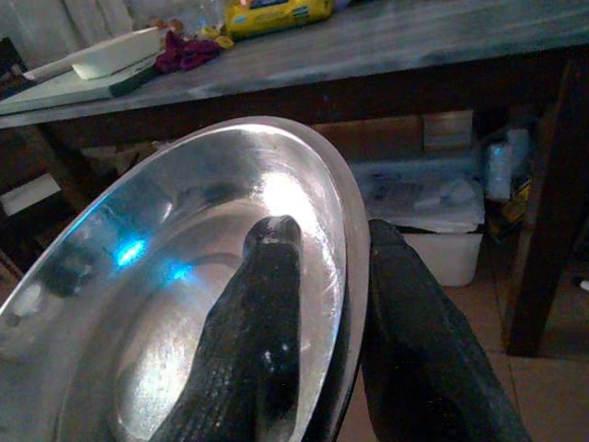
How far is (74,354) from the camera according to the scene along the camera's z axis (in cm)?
17.2

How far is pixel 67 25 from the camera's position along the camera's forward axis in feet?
4.111

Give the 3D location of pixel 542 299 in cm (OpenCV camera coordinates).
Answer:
(47.6, 15.9, 69.9)

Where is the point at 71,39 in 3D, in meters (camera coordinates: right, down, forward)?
(-0.768, -0.614, 1.282)

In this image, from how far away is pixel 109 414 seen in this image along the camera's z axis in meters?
0.151

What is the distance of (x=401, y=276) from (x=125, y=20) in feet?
4.626

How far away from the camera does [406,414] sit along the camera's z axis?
0.201 ft

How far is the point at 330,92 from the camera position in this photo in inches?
20.72

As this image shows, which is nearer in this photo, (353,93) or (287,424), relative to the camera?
(287,424)

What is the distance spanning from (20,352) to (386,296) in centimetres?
17.1

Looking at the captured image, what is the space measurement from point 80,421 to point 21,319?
2.17 inches

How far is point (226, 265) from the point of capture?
162 millimetres

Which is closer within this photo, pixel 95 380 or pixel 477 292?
pixel 95 380

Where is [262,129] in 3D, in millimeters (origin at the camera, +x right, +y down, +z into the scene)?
(-12, -34, 145)

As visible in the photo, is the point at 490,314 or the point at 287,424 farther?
the point at 490,314

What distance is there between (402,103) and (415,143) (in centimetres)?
55.7

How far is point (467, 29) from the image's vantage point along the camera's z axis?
503 millimetres

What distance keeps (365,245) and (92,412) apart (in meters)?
0.143

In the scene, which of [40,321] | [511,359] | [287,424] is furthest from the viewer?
[511,359]

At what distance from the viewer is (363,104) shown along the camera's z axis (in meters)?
0.532

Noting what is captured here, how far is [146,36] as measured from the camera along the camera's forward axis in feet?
2.636

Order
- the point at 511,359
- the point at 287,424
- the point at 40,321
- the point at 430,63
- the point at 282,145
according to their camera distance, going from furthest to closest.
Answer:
the point at 511,359
the point at 430,63
the point at 40,321
the point at 282,145
the point at 287,424

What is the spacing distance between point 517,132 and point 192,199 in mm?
998
